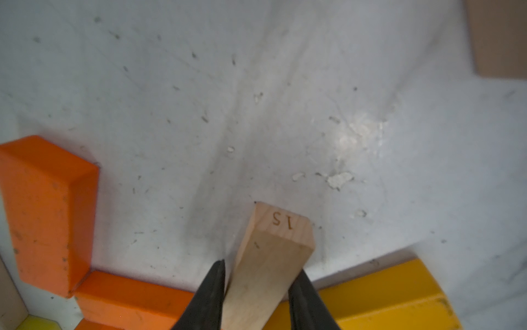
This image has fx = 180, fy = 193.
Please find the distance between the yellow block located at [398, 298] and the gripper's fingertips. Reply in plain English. I estimate 61 mm.
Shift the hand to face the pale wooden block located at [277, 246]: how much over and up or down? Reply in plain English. Translate 7 mm right and 31 mm up.
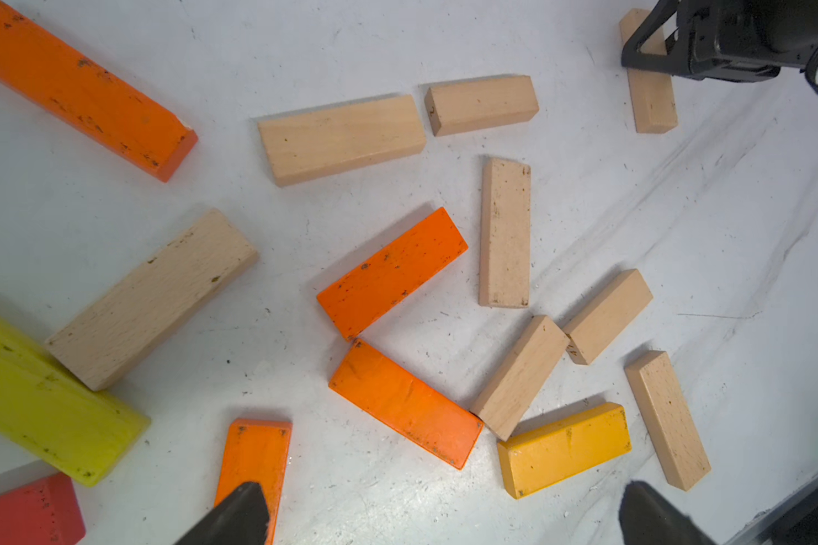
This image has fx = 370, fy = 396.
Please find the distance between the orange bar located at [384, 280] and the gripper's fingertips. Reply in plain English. I estimate 128 mm.
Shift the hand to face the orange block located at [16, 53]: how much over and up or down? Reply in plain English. Translate 184 mm left and 100 mm up.
